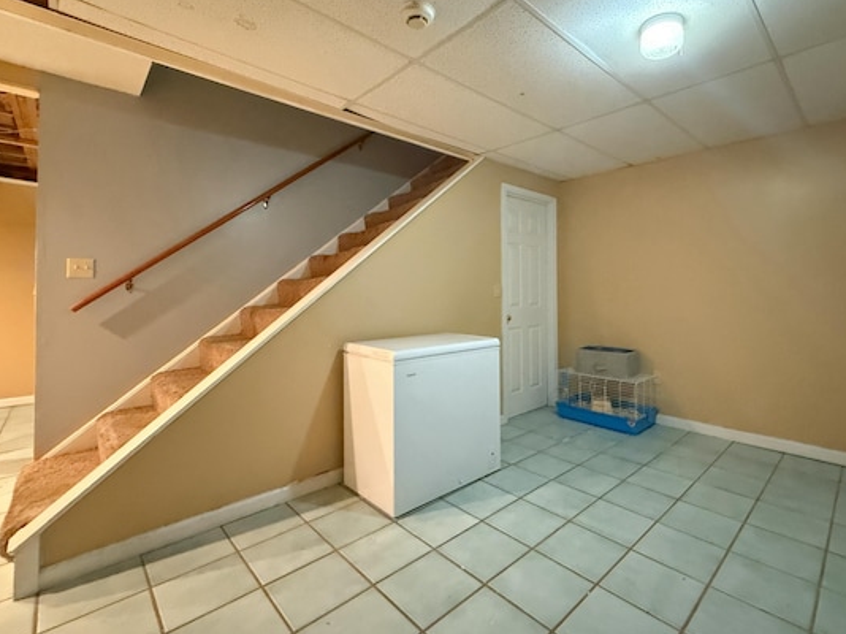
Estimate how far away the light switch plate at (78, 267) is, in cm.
243.9
